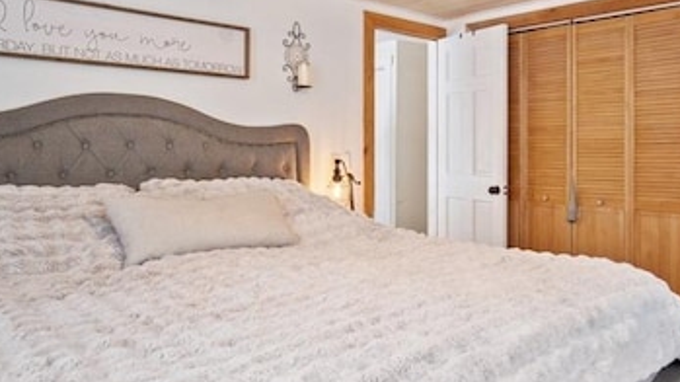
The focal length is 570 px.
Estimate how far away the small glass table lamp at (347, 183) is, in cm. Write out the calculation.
Opposite edges: (334, 157), (355, 210)
Physical size ≈ 37.2 cm
Apparent size = √((355 - 334)² + (210 - 157)²) = 57 px
Distance = focal length · physical size / apparent size = 570 · 37.2 / 57 = 372.0 cm
